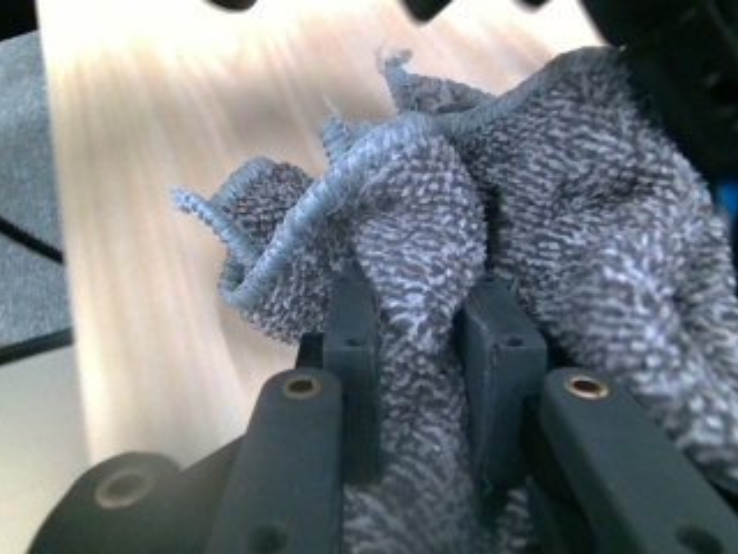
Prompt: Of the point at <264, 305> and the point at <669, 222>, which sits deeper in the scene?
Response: the point at <264, 305>

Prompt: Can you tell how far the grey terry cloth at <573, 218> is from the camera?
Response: 83 millimeters

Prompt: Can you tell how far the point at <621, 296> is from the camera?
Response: 73 millimeters

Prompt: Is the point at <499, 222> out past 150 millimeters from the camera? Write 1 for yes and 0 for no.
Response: 0

